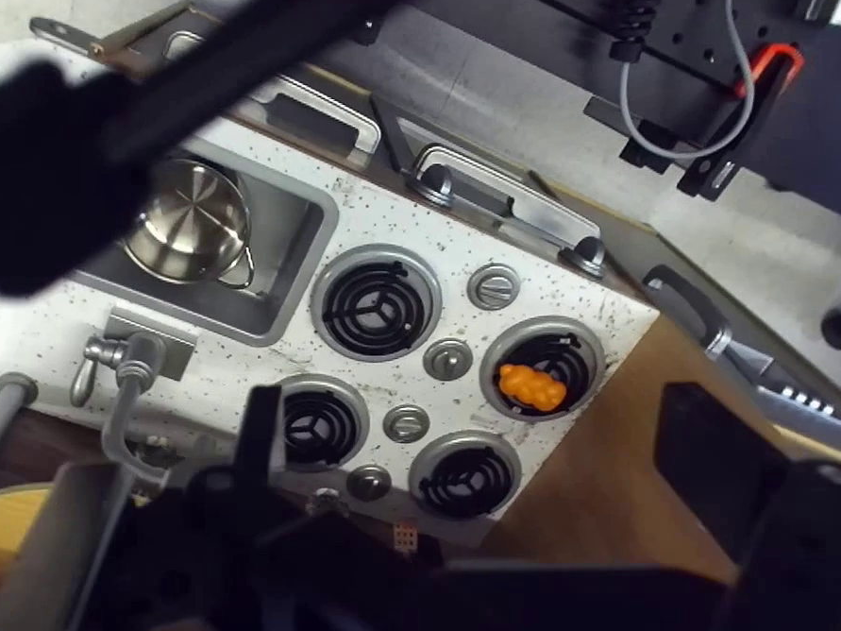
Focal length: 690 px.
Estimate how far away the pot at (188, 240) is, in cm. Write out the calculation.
Actual span: about 12.3 cm
Edge pixels: (185, 283), (196, 159)
Apparent span = sqrt((196 - 185)^2 + (283 - 159)^2) = 124 px
Depth = focal length * actual span / apparent span = 690 * 12.3 / 124 = 68.4 cm
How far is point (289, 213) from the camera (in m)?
0.689
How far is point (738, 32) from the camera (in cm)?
47.6
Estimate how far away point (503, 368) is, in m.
0.753
